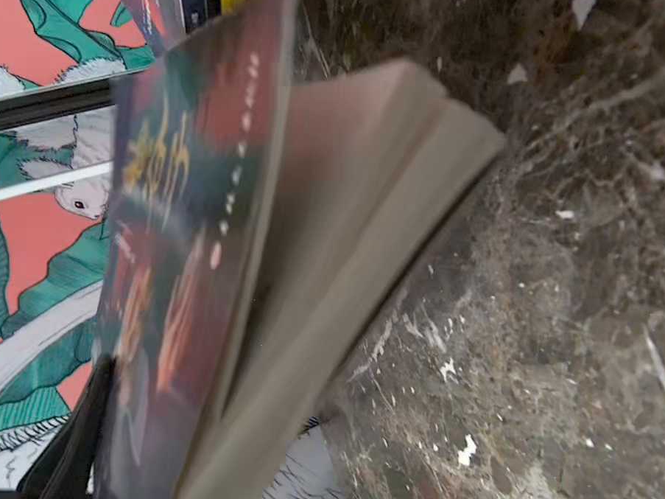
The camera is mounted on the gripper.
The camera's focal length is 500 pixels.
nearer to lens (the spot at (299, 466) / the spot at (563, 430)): The spot at (563, 430)
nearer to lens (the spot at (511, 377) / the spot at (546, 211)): The spot at (546, 211)
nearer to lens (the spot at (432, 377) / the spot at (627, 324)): The spot at (627, 324)
